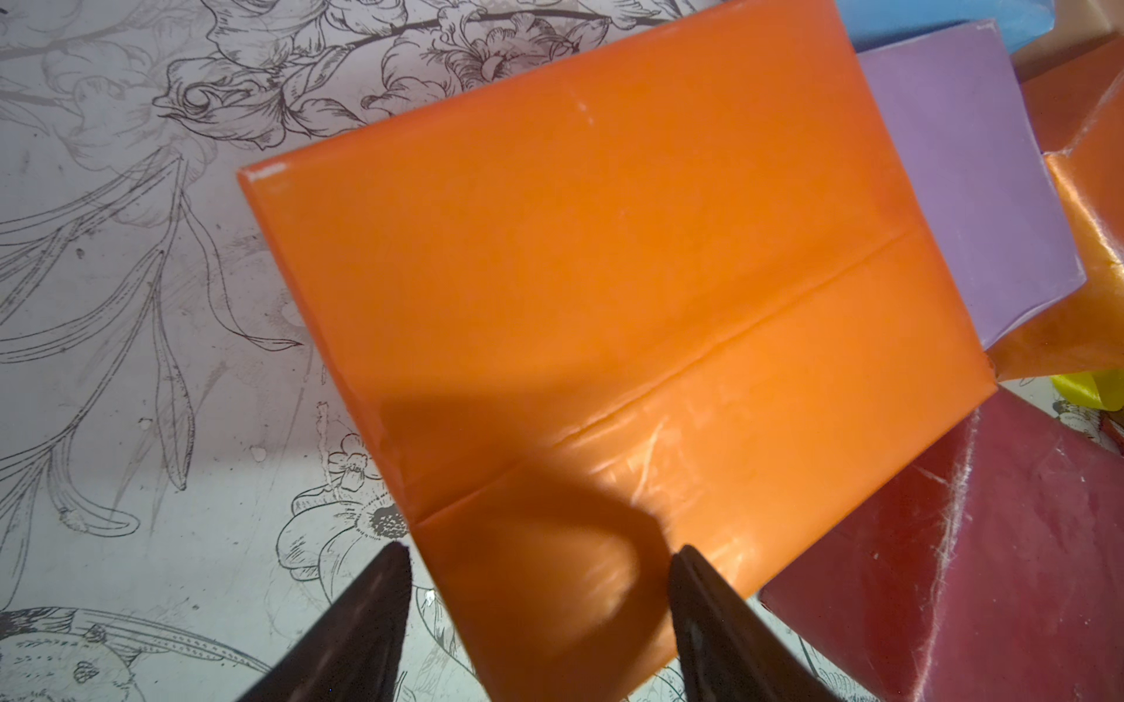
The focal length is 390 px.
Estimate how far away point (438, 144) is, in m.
0.090
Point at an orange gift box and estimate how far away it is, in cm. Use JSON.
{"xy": [599, 264], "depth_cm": 9.6}
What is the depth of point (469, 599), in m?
0.084
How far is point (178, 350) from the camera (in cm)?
16.9
